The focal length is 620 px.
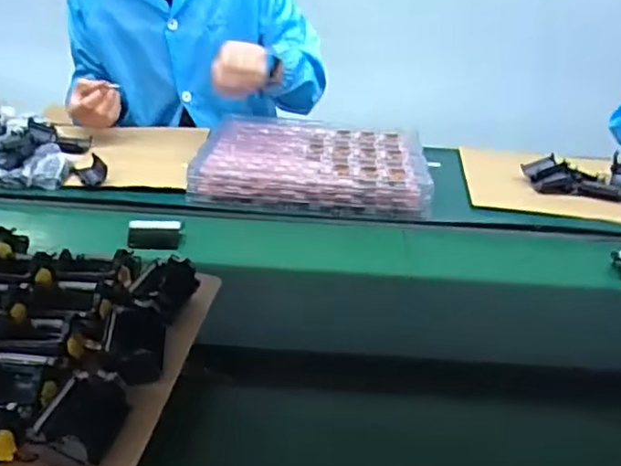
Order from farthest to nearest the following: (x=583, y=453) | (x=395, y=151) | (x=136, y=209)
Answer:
(x=395, y=151)
(x=136, y=209)
(x=583, y=453)

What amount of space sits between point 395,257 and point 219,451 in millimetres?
358

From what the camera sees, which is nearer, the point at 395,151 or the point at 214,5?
the point at 395,151

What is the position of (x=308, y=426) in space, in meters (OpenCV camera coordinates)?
(-0.003, 0.240, 0.765)

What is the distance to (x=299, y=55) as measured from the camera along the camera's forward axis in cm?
117.3

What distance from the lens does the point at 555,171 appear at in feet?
3.436

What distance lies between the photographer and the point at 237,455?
74.1 cm

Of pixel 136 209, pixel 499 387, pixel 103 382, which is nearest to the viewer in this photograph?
pixel 103 382

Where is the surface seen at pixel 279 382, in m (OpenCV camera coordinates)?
(-0.038, 0.188, 0.774)

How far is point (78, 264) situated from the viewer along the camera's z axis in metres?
0.627

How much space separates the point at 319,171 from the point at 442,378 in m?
0.359

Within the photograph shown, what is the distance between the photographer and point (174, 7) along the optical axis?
3.823ft

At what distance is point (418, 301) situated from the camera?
0.827 metres

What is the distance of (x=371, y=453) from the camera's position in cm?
75.3

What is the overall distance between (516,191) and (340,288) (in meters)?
0.375

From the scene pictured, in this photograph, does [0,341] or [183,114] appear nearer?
[0,341]

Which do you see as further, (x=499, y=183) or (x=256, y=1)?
(x=256, y=1)

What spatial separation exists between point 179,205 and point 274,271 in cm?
19.8

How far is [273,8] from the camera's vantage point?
1.202m

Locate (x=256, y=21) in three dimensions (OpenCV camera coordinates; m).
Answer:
(-0.106, -0.412, 1.201)

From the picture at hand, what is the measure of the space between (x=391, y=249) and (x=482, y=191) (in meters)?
0.217

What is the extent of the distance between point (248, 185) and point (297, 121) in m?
0.306

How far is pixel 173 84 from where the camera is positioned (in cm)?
121.3
